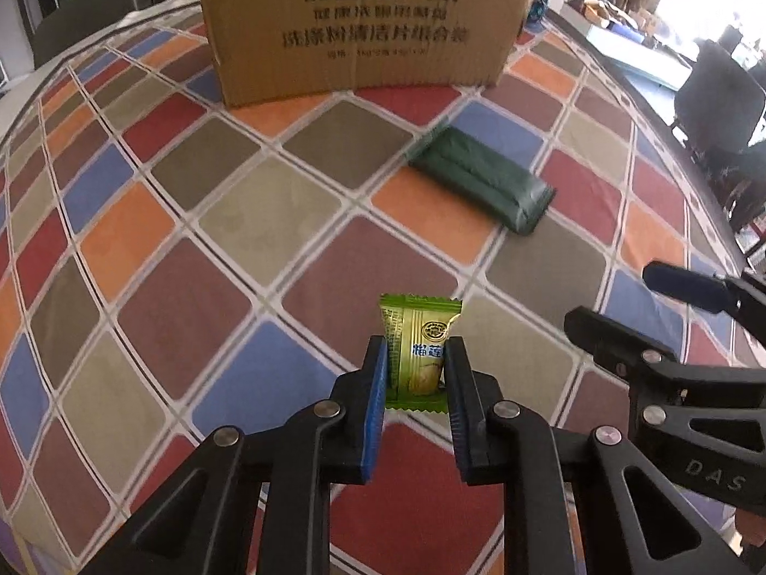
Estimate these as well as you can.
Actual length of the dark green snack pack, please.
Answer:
~8.9 centimetres
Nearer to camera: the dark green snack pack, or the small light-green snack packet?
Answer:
The small light-green snack packet
